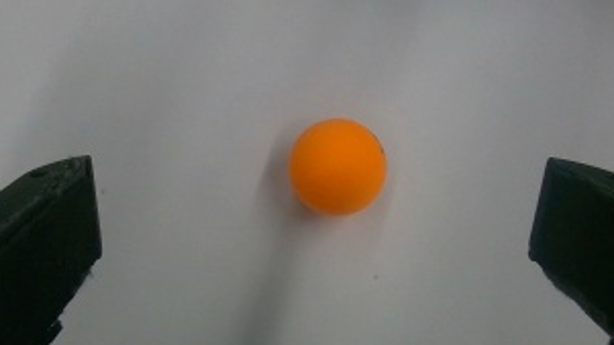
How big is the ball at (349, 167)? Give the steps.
Actual size: about 3.9 cm
Edge pixels: (288, 167), (386, 167)
Size in pixels = 386 - 288 = 98 px
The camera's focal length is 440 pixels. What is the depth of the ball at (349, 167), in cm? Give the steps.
Distance = focal length * actual size / size in pixels = 440 * 3.9 / 98 = 17.5 cm
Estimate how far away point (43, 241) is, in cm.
6.7
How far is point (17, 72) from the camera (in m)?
0.22
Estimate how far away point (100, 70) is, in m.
0.22
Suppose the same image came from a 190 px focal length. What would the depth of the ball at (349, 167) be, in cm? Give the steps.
Distance = focal length * actual size / size in pixels = 190 * 3.9 / 98 = 7.6 cm
